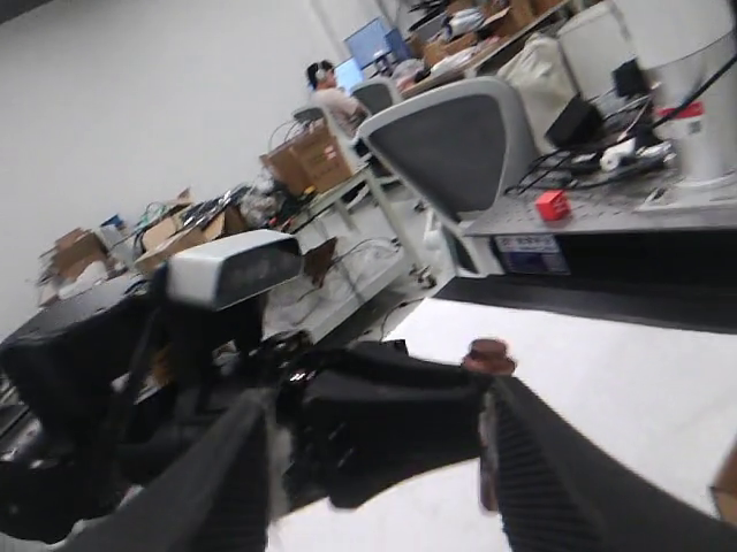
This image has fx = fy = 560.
The spot at x=197, y=209 is how far from the camera? Answer in meters. Number only.
2.79

The spot at x=82, y=47 is how far from the camera? Answer in meters. Number only.
3.62

The spot at x=114, y=48 is how far from the camera? Answer in meters. Number only.
3.70

The spot at x=324, y=52 is how far from the camera? Answer in meters. Number only.
4.27

The spot at x=80, y=280 is how far from the camera? Answer in meters. Number only.
3.30

